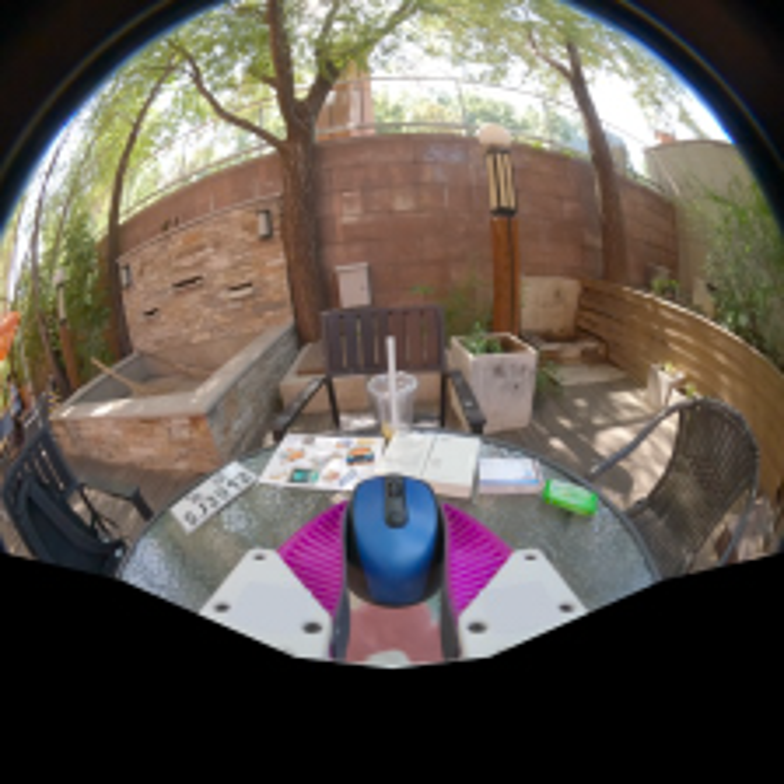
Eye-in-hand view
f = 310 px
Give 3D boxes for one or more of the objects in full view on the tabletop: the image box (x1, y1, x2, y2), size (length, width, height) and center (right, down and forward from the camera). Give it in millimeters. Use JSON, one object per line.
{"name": "green plastic package", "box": [542, 480, 598, 514], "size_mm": [93, 42, 22], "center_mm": [267, 161, 383]}

